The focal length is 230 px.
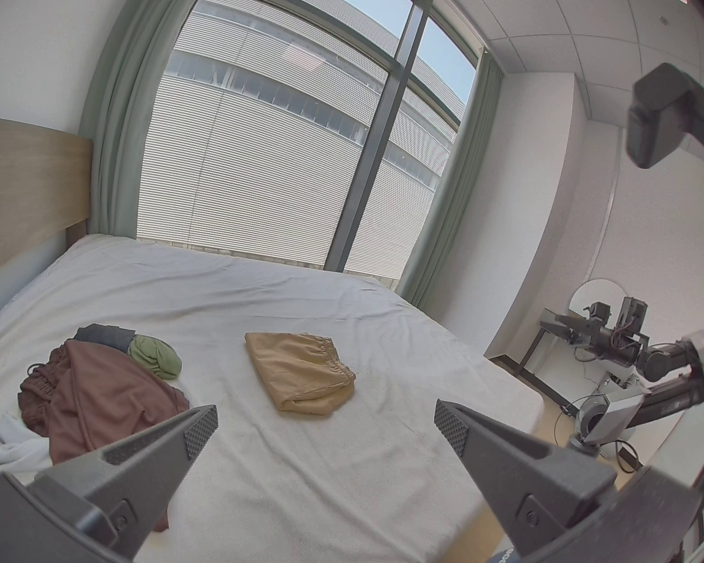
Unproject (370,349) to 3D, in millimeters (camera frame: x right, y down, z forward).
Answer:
(69, 246, 829)

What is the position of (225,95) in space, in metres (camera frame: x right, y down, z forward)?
(-0.665, -1.053, 0.977)

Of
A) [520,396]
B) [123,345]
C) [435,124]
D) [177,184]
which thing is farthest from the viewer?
[435,124]

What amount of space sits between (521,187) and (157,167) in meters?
2.711

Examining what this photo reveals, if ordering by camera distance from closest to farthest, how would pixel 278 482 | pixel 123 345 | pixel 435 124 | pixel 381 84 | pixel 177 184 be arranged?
1. pixel 278 482
2. pixel 123 345
3. pixel 177 184
4. pixel 381 84
5. pixel 435 124

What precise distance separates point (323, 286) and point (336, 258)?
495 millimetres

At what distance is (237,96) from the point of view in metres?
1.018

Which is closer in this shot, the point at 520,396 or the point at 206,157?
the point at 520,396

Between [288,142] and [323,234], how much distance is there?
0.693 m

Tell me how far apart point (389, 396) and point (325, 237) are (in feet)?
4.412

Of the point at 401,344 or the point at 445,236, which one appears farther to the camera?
the point at 445,236

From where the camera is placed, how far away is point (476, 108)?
1.783 meters

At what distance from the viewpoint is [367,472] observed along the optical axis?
374 mm

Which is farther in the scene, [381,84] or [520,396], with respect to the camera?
[381,84]

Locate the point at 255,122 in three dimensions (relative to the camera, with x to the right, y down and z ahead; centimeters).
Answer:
(-53.4, -93.7, 114.0)

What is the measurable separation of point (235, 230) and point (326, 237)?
67.9 centimetres

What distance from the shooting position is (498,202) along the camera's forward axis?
1.957m

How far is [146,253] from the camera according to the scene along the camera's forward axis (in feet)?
2.682

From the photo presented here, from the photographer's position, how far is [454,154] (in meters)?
1.857

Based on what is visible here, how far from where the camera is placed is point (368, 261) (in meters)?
1.945

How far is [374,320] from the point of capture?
3.625 ft

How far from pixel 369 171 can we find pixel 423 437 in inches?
62.53

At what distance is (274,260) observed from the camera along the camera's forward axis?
61.95 inches
